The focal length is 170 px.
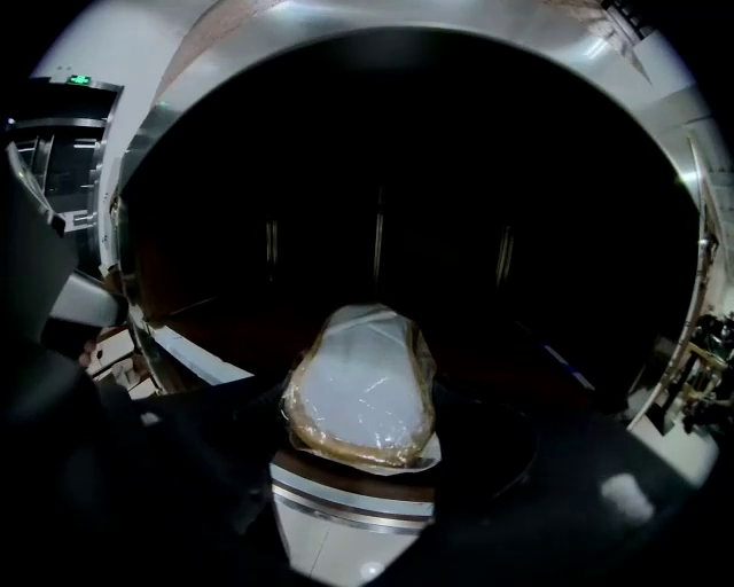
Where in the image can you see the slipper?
[360,390]

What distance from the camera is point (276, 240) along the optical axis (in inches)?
20.72

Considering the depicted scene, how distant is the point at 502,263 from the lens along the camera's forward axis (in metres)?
0.403

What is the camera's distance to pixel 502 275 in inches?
16.08
